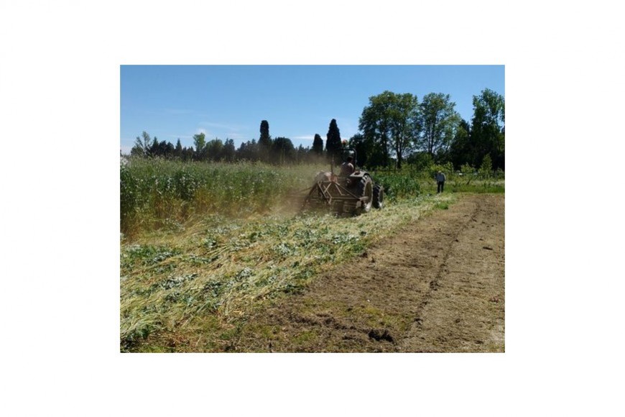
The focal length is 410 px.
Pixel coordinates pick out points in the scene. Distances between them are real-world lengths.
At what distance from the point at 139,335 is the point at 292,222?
4.49m

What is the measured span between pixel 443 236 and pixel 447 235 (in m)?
0.09

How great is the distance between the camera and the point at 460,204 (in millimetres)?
10602

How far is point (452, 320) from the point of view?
3.62 m

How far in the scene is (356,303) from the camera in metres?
3.96

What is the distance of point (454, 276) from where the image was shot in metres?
4.77

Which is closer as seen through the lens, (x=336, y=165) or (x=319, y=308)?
(x=319, y=308)

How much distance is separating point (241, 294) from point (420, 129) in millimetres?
2641

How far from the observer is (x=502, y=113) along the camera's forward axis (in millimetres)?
3994

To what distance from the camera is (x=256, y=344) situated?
128 inches

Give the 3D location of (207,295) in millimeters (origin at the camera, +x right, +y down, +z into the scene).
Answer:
(-982, 820, 3887)

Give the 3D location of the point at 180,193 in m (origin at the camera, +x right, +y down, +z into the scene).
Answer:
(-2.37, -0.26, 7.45)

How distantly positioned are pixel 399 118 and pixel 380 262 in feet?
6.03

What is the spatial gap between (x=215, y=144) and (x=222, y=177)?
1.87m

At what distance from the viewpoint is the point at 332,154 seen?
20.3 ft

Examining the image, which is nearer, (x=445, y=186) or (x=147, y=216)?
(x=147, y=216)

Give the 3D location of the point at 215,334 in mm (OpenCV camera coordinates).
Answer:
(-785, 1017, 3338)

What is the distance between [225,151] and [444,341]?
3735mm

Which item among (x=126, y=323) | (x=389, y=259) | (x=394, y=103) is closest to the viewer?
(x=126, y=323)

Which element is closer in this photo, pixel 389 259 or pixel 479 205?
pixel 389 259

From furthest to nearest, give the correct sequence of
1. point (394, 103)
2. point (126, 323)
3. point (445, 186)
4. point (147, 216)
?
point (445, 186)
point (147, 216)
point (394, 103)
point (126, 323)

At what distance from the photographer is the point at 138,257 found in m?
5.21

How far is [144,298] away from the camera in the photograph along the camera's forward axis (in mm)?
3857
